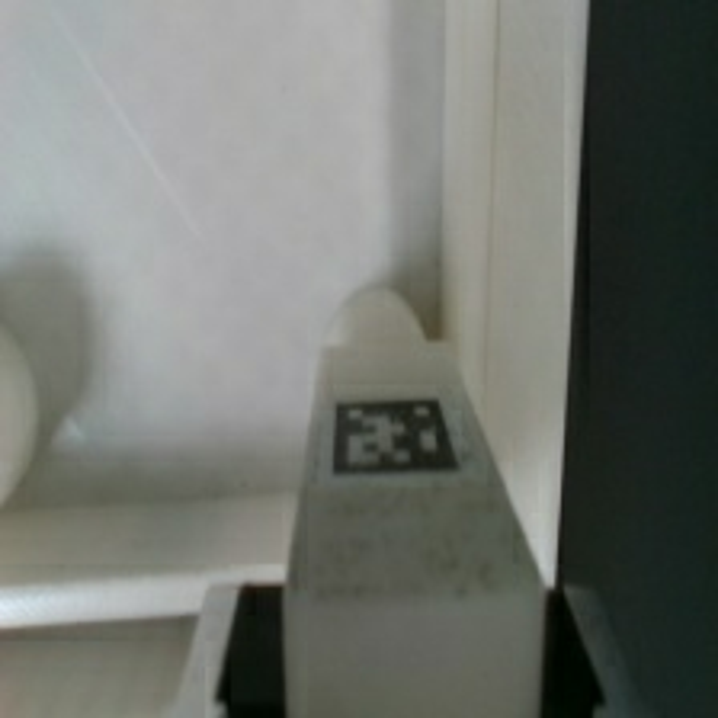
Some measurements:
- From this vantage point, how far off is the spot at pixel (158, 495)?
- 0.152 m or so.
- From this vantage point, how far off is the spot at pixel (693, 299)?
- 0.155 m or so.
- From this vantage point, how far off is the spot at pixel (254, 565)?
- 0.132 m or so.
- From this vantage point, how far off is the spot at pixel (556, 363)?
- 0.124 m or so.
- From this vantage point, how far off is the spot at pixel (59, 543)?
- 0.145 m or so.
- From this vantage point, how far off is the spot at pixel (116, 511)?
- 0.151 m or so.
